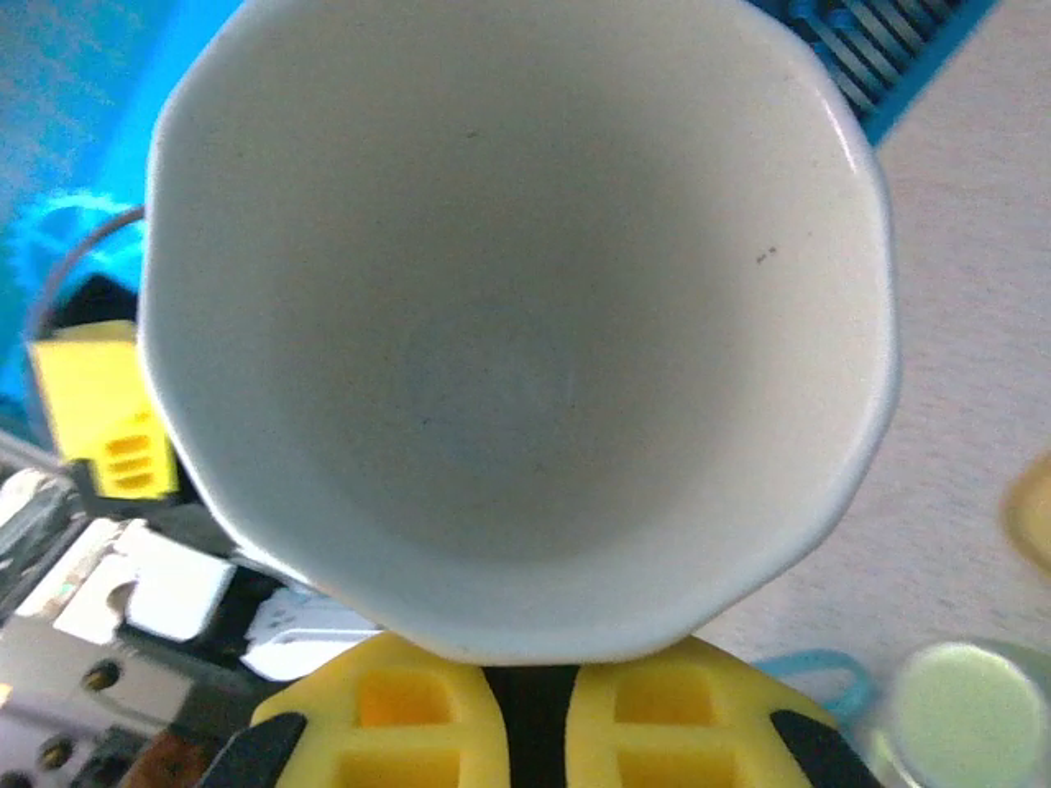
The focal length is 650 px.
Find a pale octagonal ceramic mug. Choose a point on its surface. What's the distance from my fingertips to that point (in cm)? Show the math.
Where the fingertips would meet: at (537, 639), depth ≈ 9.3 cm
Pale octagonal ceramic mug: at (519, 343), depth ≈ 13.2 cm
Forward = object depth - fingertip depth = 13.2 - 9.3 = 3.9 cm
Right of the fingertips ≈ -0.3 cm
Down from the fingertips ≈ -4.6 cm
Total distance = √(forward² + right² + down²) = √(3.9² + (-0.3)² + (-4.6)²) = 6.0 cm
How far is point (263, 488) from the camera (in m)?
0.071
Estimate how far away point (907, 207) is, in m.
0.544
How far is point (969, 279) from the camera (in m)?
0.450
